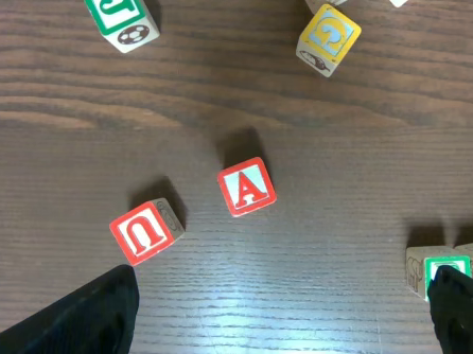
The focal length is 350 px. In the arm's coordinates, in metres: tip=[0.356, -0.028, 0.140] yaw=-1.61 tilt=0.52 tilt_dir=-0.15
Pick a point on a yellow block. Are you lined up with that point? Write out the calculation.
Yellow block: pixel (328, 37)
Where the gripper would land: (265, 223)
Gap right in the image ≈ 0.038 m
Gap up in the image ≈ 0.122 m
Image right, in the arm's axes = (cos(yaw), sin(yaw)) = (cos(-1.61), sin(-1.61)) = (-0.039, -0.999)
Image up, in the arm's axes = (-sin(yaw), cos(yaw)) = (0.999, -0.039)
Move = gap right * image right + gap up * image up = 0.038 * (-0.039, -0.999) + 0.122 * (0.999, -0.039) = (0.120, -0.043) m
Goal = tip + move = (0.356, -0.028) + (0.120, -0.043) = (0.476, -0.071) m
Distance to move = sqrt(0.120^2 + (-0.043)^2) = 0.127 m
Lined up (within 0.02 m)? 0.127 >= 0.02, so no
